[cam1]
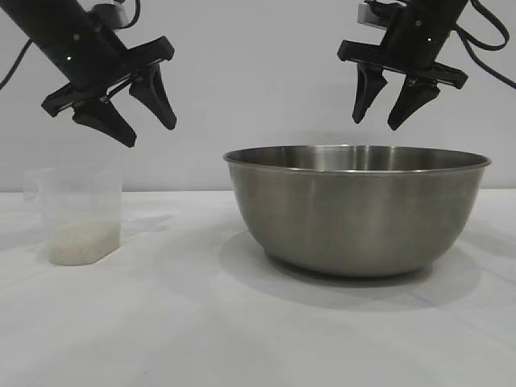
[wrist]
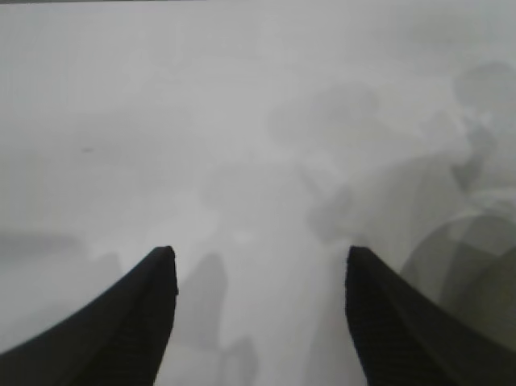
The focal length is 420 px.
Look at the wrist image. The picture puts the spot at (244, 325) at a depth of 0.24 m.
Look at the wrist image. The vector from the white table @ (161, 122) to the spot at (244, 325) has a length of 0.13 m.
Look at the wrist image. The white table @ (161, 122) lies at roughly 0.26 m from the camera.
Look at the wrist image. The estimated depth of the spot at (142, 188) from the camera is 0.24 m.
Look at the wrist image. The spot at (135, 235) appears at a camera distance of 0.23 m.
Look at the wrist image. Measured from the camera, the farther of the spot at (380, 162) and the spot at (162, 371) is the spot at (380, 162).
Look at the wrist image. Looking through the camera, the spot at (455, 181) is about 0.33 m away.
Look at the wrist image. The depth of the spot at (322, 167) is 0.29 m.
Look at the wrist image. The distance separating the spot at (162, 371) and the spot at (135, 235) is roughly 0.07 m.
